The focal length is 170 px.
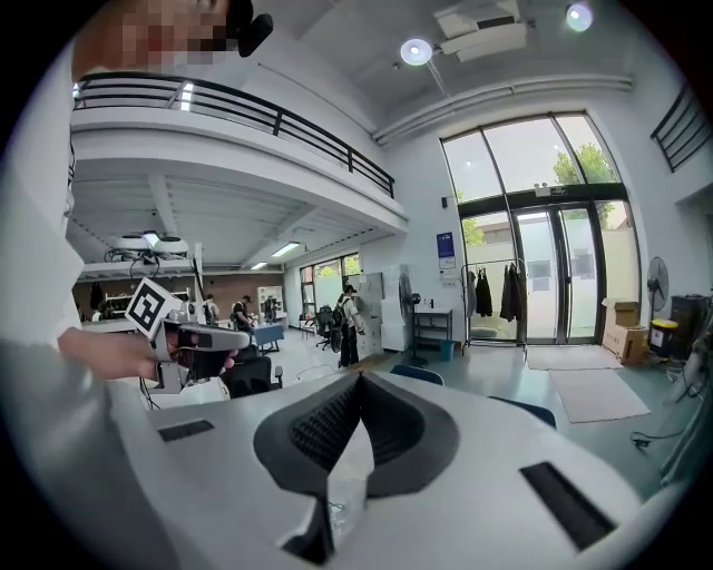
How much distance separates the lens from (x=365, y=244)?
462.3 centimetres

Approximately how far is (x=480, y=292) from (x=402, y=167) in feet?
11.83

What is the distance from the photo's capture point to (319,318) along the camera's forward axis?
474.3cm

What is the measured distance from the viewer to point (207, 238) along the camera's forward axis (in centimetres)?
319.2

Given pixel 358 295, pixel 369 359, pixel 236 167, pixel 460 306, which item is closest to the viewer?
pixel 236 167

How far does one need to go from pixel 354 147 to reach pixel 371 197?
1725 mm

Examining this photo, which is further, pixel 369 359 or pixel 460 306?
pixel 369 359

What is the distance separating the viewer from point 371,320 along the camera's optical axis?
4.05m

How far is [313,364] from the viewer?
367.2cm

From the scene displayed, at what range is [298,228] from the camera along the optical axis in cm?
365.6

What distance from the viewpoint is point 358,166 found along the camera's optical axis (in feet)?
10.26

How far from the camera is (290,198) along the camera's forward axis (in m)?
2.44

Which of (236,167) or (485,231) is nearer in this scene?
(236,167)

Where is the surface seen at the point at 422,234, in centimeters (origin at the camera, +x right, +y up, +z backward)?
(145.3, 116.5, -360.3)

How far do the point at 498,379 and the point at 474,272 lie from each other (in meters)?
1.95

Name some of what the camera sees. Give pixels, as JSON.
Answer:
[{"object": "cup", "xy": [338, 490]}]

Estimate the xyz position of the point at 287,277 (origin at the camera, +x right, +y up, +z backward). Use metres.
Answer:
(-2.621, 0.283, -5.926)

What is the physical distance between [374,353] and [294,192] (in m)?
3.73
